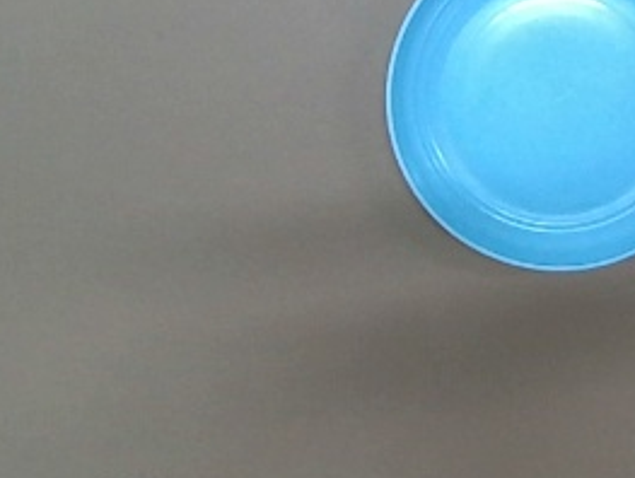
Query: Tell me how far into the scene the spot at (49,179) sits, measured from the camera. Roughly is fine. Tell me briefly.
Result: Around 596 millimetres.
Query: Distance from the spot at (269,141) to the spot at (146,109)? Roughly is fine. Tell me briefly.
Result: Close to 75 millimetres.
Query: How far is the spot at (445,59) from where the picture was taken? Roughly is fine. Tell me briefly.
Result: Around 527 millimetres.
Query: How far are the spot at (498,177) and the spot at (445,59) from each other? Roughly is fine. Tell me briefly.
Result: Best guess: 76 millimetres.
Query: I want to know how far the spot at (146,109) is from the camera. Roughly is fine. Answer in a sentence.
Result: The camera is 574 millimetres from the spot at (146,109).
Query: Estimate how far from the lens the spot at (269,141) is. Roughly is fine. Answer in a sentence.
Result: It's about 566 millimetres away.
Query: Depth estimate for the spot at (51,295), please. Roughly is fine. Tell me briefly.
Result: 614 millimetres from the camera.
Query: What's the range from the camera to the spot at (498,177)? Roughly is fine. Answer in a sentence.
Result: Its depth is about 541 millimetres.
